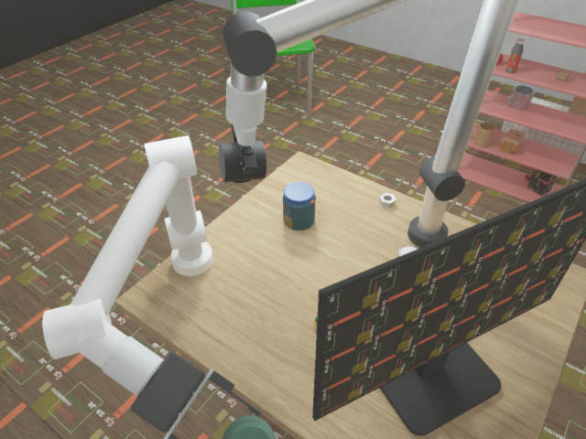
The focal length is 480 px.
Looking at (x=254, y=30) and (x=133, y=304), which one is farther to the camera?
(x=133, y=304)

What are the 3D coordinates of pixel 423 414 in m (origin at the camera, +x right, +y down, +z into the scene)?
(0.243, 0.365, 0.893)

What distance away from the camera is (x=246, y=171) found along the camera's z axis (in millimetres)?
888

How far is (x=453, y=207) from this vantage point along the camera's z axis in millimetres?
2355

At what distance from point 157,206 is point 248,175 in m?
0.19

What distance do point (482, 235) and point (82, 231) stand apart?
201.2cm

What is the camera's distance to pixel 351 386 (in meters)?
0.78

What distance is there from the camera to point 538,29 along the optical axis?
1979 millimetres

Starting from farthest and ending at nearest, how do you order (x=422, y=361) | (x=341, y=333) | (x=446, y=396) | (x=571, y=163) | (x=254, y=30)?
1. (x=571, y=163)
2. (x=446, y=396)
3. (x=422, y=361)
4. (x=254, y=30)
5. (x=341, y=333)

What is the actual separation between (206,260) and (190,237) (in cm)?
8.9

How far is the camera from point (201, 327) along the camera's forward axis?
1.05 metres

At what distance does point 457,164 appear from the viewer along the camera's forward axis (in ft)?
3.47

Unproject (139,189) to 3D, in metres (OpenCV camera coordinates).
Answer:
(-0.270, -0.052, 0.842)

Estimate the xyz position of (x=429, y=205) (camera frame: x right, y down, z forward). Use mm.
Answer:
(328, -34, 1146)

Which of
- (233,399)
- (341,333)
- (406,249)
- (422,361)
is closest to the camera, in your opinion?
(341,333)

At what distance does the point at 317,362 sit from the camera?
0.68 metres

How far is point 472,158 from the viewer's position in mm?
2635

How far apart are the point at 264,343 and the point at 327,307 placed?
46.4cm

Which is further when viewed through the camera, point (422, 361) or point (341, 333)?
point (422, 361)

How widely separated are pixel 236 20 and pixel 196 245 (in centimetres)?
54.2

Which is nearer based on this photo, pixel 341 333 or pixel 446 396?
pixel 341 333

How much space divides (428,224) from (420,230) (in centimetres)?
3.7

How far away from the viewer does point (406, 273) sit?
632mm
